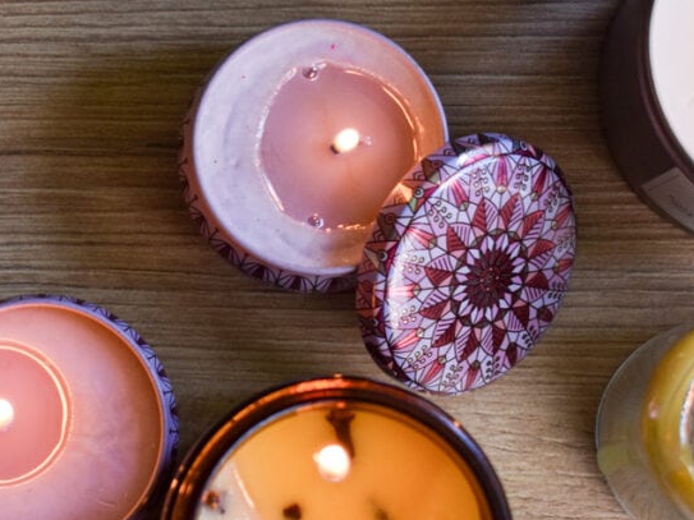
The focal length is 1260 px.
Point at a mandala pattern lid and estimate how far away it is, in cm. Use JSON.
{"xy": [467, 265], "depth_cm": 29.6}
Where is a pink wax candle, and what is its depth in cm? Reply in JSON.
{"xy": [38, 431], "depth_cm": 31.8}
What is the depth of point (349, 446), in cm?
28.5
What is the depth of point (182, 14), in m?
0.325
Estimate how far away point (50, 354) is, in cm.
31.6
